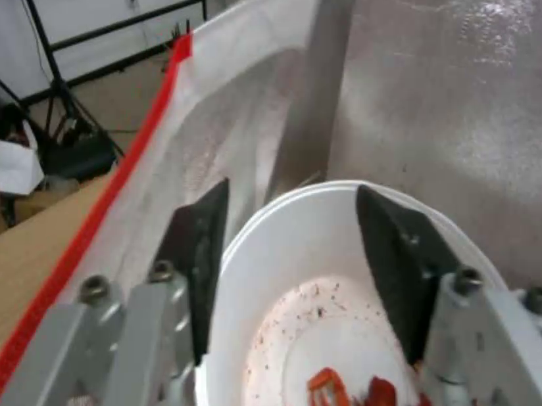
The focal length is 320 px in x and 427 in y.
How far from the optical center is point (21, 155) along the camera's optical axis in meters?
1.41

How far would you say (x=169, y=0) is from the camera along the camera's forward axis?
2.80 m

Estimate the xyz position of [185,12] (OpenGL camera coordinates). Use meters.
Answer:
(-0.774, 1.289, -2.898)

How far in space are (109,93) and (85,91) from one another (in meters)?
0.20

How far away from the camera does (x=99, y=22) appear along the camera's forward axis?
2.50 meters

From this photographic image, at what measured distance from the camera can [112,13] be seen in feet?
8.31

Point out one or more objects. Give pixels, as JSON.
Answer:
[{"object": "white bowl", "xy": [320, 249]}]

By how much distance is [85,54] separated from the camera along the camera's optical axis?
98.28 inches

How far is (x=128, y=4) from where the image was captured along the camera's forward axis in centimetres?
258.8

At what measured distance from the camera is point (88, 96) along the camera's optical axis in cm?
242.4

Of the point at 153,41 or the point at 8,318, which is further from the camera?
the point at 153,41

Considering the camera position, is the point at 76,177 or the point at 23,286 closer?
the point at 23,286

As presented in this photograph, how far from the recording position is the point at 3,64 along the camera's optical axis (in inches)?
85.69

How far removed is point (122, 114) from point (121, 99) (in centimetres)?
18.3

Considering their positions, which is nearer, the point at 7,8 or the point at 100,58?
the point at 7,8

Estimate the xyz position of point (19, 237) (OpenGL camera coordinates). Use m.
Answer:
(-0.370, -0.038, -0.462)

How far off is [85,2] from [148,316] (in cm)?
291.6

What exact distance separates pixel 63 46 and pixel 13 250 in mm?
2385
